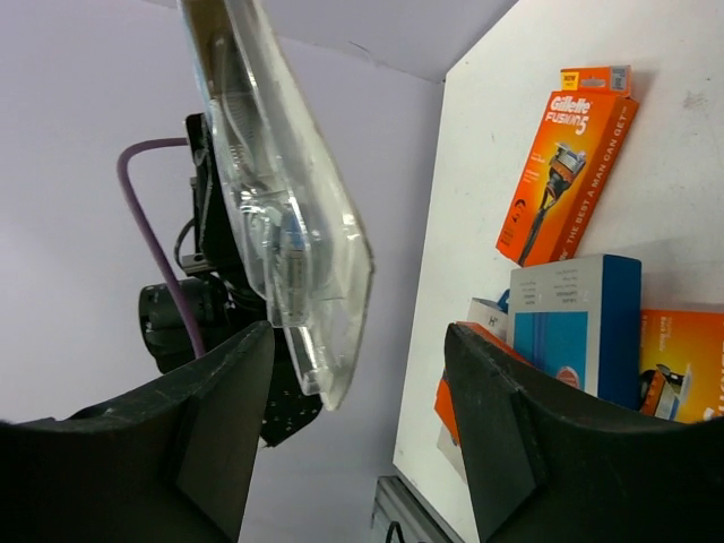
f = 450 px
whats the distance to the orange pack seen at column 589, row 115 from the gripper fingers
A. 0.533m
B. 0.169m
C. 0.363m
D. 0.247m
C. 0.363m
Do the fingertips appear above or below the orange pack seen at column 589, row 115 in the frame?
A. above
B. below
B. below
